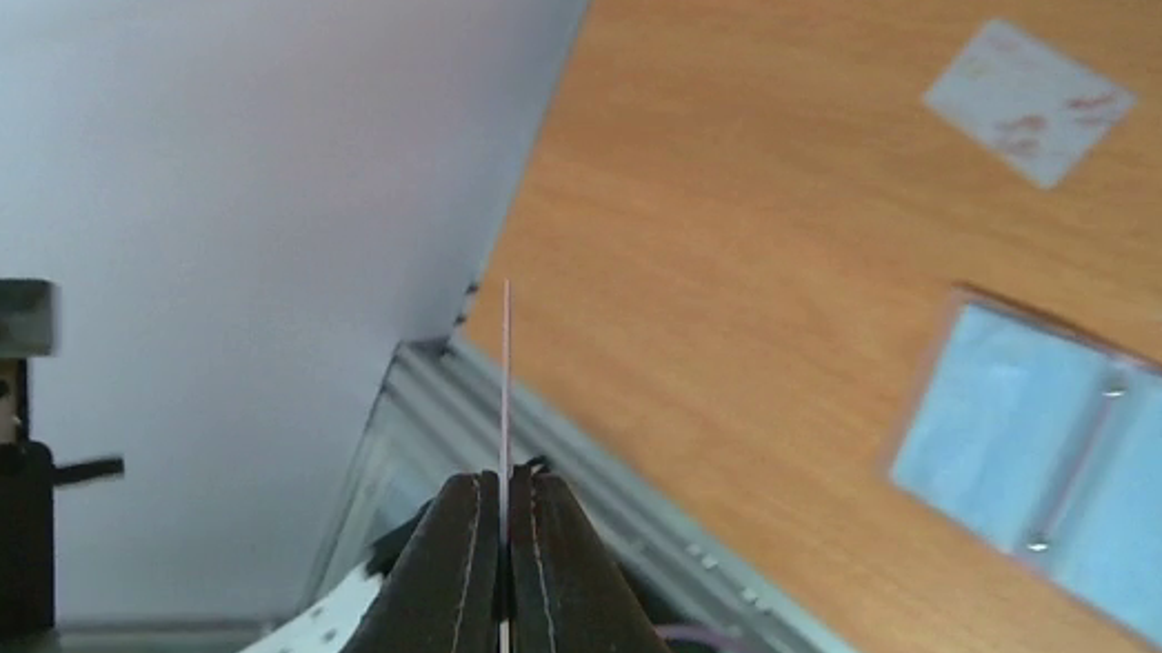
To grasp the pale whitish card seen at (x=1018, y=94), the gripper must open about 54 millimetres.
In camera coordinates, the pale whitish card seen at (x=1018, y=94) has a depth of 428 millimetres.
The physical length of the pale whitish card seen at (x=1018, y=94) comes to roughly 82 millimetres.
